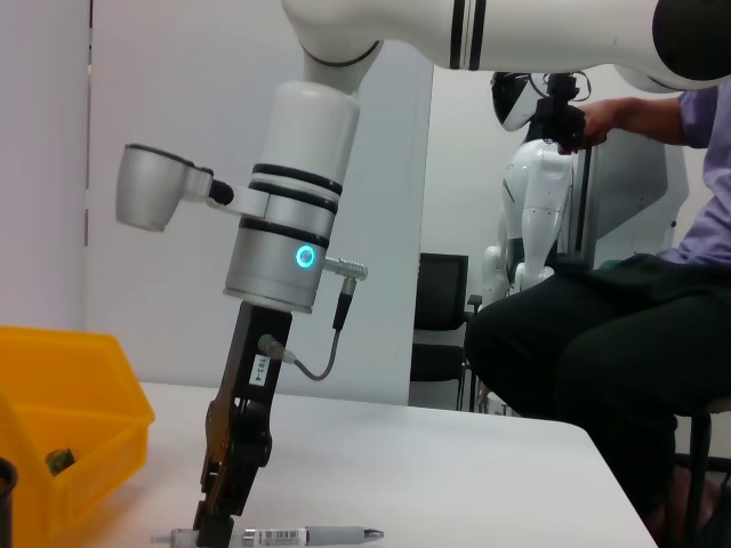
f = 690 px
Prompt: Guess how far point (393, 335) is from the lens.
Response: approximately 81.4 centimeters

Prompt: What's the range from the camera to point (384, 332)?
Response: approximately 81.5 centimeters

Prompt: Say the depth of the seated person located at (617, 331).
Response: approximately 102.1 centimeters

Prompt: please estimate depth for point (380, 446)
Response: approximately 67.1 centimeters

Prompt: What's the additional depth of point (304, 391) compared with point (348, 501)?
Response: approximately 28.2 centimeters

